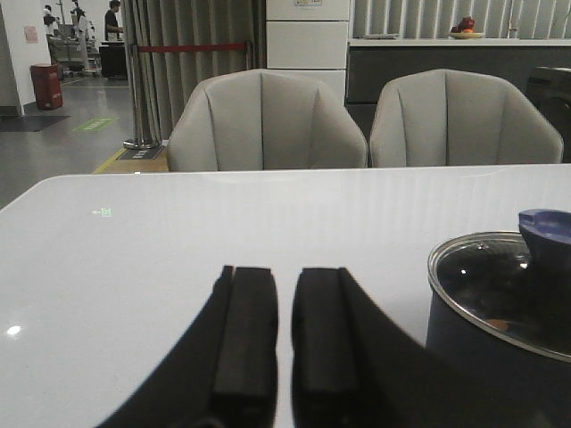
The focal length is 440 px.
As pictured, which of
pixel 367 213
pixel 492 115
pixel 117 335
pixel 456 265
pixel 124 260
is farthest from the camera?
pixel 492 115

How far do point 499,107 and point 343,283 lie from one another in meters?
1.22

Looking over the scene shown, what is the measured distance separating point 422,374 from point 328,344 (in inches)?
0.88

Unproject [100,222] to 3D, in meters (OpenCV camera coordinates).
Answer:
(-0.271, 0.041, 0.641)

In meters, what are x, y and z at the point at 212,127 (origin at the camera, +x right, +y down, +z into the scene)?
(-0.186, -0.171, 1.111)

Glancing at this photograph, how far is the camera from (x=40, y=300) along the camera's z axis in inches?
18.07

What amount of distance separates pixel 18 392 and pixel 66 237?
0.29m

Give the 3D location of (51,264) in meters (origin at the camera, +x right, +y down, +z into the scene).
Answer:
(-0.282, 0.084, 0.530)

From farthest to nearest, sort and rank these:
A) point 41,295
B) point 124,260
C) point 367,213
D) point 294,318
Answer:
point 367,213 → point 124,260 → point 41,295 → point 294,318

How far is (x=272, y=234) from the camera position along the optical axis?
609 mm

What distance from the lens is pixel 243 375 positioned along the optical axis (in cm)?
7.6

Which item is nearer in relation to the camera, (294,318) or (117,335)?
(294,318)

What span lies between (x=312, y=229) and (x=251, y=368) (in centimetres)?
55.0

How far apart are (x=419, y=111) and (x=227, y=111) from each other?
20.14 inches

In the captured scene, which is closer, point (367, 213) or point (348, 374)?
point (348, 374)

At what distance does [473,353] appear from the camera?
0.966 feet

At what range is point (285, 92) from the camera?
1.15m

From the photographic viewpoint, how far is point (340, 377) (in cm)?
8.2

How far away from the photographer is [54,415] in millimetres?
323

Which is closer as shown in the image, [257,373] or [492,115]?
[257,373]

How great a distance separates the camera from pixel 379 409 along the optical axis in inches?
2.69

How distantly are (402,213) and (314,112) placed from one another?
20.76 inches

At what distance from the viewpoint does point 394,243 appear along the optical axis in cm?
58.4
